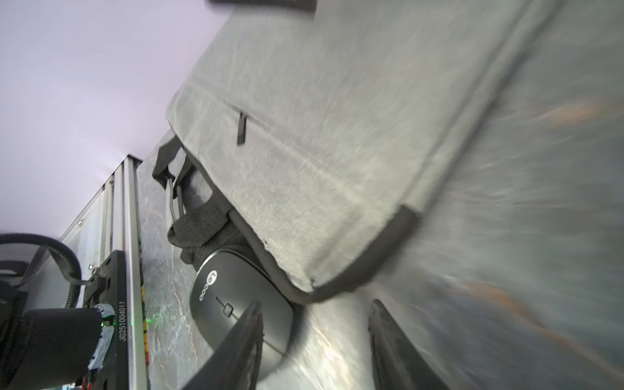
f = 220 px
<question>Estimate the camera's range to the spot at pixel 382,344. Give it in cm.</question>
<answer>7.6</answer>
<question>How far does the camera sit from the spot at pixel 448,209? Give it in cm.</question>
<answer>12.0</answer>
<question>Tell me the distance between the camera and the spot at pixel 188,116. Give it in cm.</question>
<answer>28.8</answer>
<question>Which object has the greater depth, the spot at pixel 558,99 or the spot at pixel 126,188?</question>
<answer>spot at pixel 126,188</answer>
<question>Of the two, the spot at pixel 467,342 and the spot at pixel 210,309, which is closest to the camera?</question>
<answer>spot at pixel 467,342</answer>
